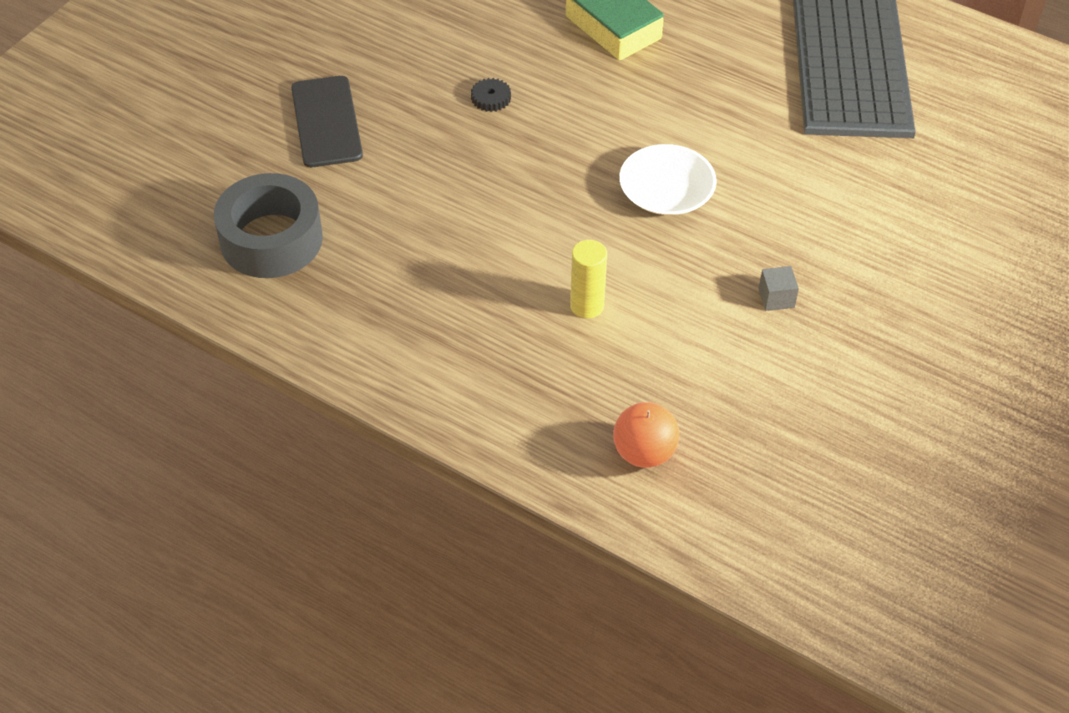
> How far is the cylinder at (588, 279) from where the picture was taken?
5.4 feet
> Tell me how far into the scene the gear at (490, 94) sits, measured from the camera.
6.2 feet
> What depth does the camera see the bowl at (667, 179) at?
6.0 feet
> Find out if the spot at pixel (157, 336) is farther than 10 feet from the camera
no
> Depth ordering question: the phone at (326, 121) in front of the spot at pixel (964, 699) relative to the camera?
no
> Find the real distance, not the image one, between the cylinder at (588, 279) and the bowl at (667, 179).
0.8 feet
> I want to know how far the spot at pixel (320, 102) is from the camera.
6.2 feet
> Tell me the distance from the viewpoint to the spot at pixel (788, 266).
5.6 feet
